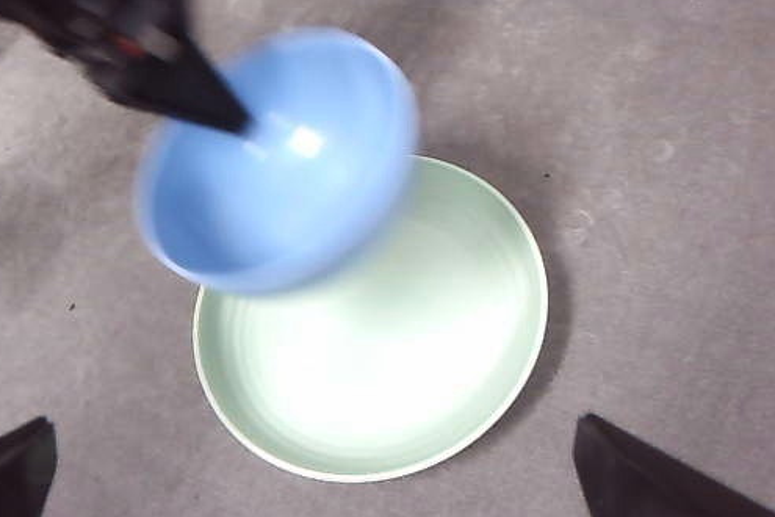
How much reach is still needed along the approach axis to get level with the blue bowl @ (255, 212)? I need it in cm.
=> Roughly 24.8 cm.
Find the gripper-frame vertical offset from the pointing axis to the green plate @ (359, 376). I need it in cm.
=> Down by 12.6 cm.
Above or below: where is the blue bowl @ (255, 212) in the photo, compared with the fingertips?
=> Above.
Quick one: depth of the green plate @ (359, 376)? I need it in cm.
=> Roughly 39.2 cm.
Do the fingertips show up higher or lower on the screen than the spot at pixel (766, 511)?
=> Higher.
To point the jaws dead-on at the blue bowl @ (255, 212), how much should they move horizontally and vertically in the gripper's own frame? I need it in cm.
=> Left by 3.1 cm, down by 3.3 cm.
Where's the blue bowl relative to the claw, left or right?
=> Left.
